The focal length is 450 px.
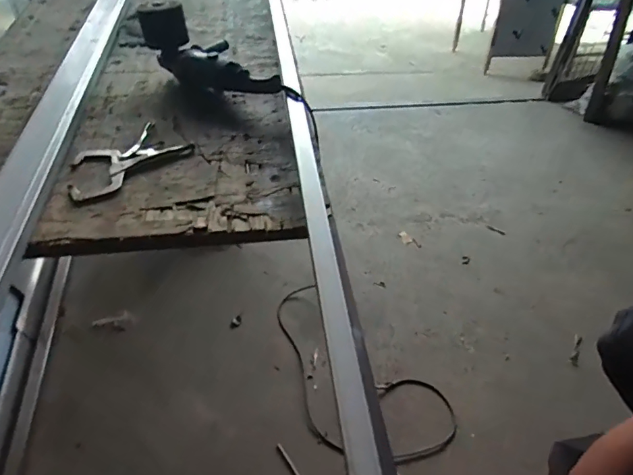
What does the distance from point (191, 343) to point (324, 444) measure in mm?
592

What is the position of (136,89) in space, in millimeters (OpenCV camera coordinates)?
(-499, -411, 1256)

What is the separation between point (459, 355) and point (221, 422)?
0.84 metres

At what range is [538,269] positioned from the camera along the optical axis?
6.066 feet

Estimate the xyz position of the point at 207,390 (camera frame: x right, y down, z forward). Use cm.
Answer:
(-36.2, 51.0, 150.3)

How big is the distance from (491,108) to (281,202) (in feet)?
7.00

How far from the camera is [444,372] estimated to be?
1548 millimetres

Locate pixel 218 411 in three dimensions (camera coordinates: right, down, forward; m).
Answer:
(-0.313, 0.554, 1.442)

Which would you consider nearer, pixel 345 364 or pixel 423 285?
pixel 345 364

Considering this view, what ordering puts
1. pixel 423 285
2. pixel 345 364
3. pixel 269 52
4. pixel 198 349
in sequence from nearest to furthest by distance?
pixel 345 364 → pixel 269 52 → pixel 198 349 → pixel 423 285

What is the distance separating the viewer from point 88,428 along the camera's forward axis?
1640mm

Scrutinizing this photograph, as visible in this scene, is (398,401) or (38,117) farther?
(398,401)

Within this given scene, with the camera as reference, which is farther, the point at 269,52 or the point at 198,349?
the point at 198,349

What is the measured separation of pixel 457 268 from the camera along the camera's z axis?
1.91 metres

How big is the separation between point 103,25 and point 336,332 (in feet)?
4.29

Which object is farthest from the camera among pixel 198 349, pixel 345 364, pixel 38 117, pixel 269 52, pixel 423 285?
pixel 423 285

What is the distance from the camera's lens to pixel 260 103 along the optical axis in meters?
1.26

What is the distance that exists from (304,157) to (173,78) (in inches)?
23.07

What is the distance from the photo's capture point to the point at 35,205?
2.844ft

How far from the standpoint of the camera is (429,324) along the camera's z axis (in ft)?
5.61

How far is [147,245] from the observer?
89.0 cm

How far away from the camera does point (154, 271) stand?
1732mm

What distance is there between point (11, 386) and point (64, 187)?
85.8 cm
